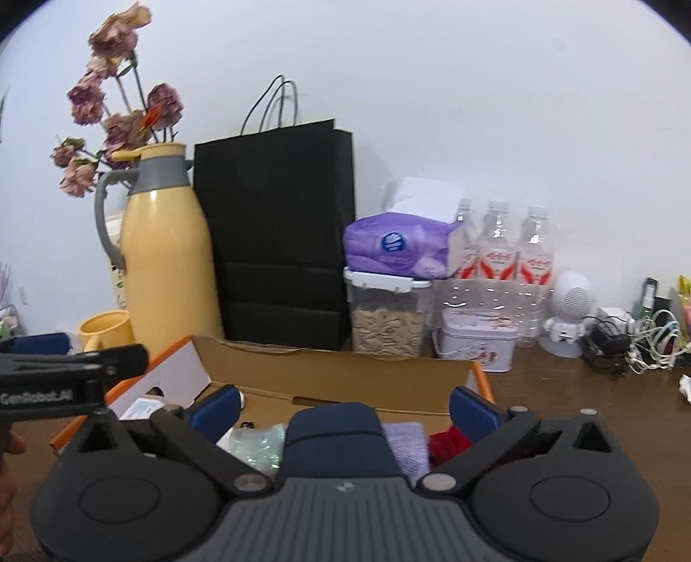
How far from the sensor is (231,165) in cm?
43.3

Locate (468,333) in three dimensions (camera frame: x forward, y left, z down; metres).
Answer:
(0.401, -0.160, 0.028)

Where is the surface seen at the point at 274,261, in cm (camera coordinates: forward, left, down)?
(46.0, 10.6, -7.4)

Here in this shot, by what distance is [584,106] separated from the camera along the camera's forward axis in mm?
345

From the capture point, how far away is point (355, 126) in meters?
0.465

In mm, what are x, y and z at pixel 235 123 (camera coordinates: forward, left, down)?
(504, 210, -355)

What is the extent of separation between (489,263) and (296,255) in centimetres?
28.5

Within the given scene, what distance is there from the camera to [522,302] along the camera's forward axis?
0.451 metres

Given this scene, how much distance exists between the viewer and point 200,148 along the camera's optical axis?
43.4 centimetres

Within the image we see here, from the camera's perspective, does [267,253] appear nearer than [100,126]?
Yes

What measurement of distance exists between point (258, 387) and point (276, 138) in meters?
0.336

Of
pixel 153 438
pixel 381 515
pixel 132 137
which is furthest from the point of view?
pixel 132 137

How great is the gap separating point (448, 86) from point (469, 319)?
37.4 centimetres

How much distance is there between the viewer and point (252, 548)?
0.038 m

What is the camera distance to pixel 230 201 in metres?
0.452

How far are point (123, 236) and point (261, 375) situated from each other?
0.839ft

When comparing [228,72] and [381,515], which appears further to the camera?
[228,72]

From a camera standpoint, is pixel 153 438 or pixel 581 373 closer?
pixel 153 438

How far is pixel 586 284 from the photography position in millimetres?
403

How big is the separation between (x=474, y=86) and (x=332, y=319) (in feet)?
1.445

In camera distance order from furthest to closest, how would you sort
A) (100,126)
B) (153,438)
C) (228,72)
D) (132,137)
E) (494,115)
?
1. (100,126)
2. (228,72)
3. (494,115)
4. (132,137)
5. (153,438)

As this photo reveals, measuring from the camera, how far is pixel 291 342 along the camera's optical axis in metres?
0.489

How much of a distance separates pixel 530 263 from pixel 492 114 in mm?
247
